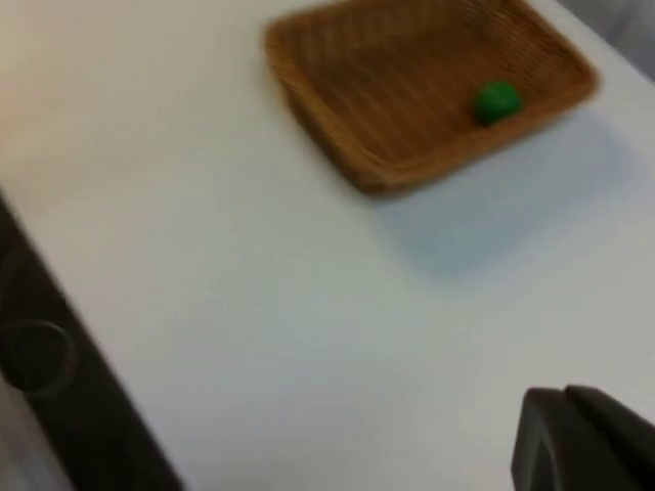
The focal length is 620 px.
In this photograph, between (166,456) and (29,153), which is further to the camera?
(29,153)

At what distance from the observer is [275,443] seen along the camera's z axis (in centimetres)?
44.0

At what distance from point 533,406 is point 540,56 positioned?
1.971 ft

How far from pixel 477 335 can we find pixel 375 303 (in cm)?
8.9

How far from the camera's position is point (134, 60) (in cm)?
59.6

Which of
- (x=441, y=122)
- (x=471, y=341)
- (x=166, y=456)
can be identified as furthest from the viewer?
(x=441, y=122)

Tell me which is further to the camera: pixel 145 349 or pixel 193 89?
pixel 193 89

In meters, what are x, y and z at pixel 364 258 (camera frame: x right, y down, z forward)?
(0.033, -0.004, 0.535)

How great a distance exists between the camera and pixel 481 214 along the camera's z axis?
0.59m

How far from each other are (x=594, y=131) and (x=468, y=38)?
0.17 m

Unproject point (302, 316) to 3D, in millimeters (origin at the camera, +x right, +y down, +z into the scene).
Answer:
(-19, 42, 495)

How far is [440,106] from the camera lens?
629 millimetres

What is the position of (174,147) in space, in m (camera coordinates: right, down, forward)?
(-0.134, -0.103, 0.554)

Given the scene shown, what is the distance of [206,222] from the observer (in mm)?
522

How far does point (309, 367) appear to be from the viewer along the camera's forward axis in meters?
0.47

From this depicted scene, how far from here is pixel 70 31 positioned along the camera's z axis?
598mm

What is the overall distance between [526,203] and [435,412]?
242mm

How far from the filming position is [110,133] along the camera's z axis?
0.55m

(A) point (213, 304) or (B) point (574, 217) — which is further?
(B) point (574, 217)

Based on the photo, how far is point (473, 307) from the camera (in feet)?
1.74

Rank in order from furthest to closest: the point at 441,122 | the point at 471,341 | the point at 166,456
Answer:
the point at 441,122, the point at 471,341, the point at 166,456

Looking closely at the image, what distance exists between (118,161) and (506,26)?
417 millimetres

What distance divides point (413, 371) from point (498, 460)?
0.289ft
